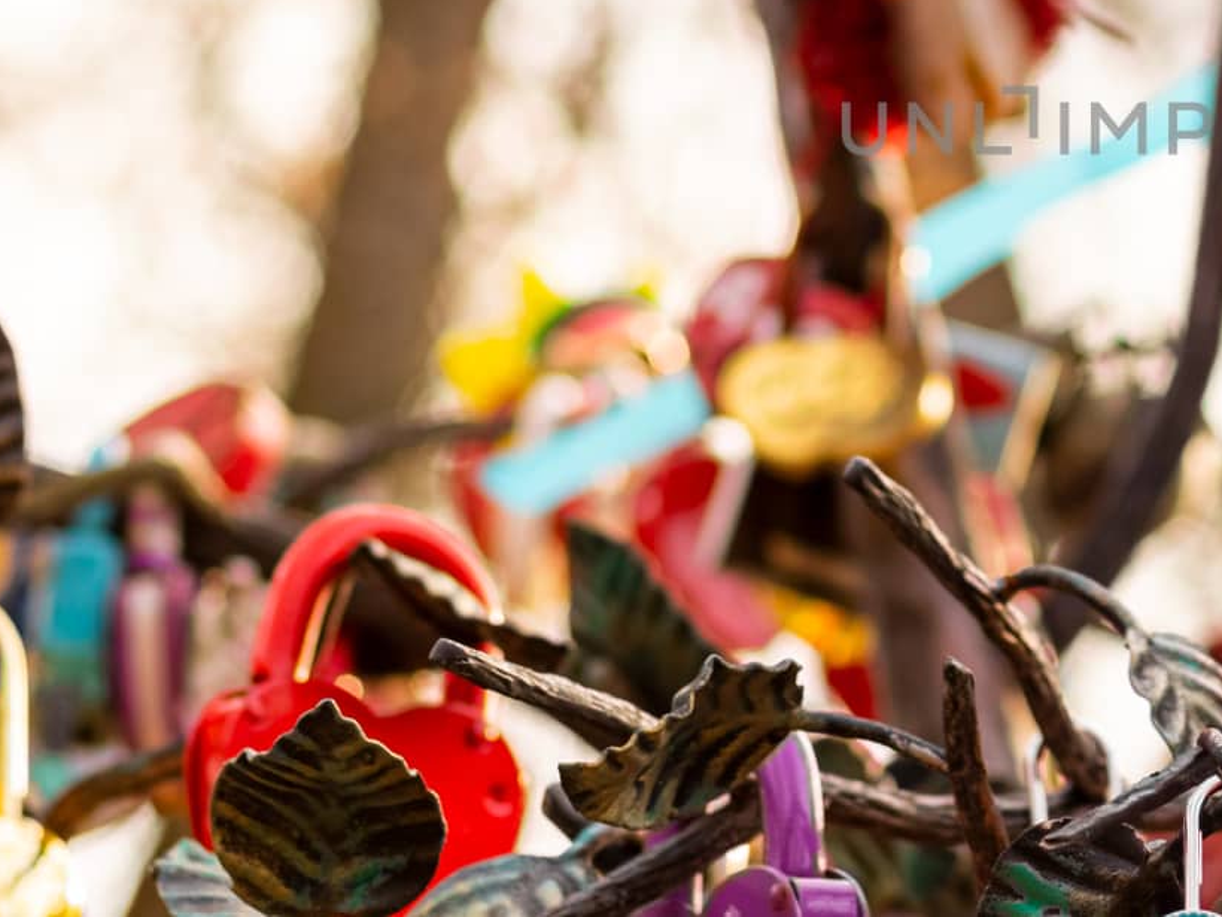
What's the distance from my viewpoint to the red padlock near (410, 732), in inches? 39.4 inches
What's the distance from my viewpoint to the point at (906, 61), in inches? 57.5 inches
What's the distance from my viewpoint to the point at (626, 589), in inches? 40.1 inches
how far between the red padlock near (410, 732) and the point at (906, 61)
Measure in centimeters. 49.6 centimeters
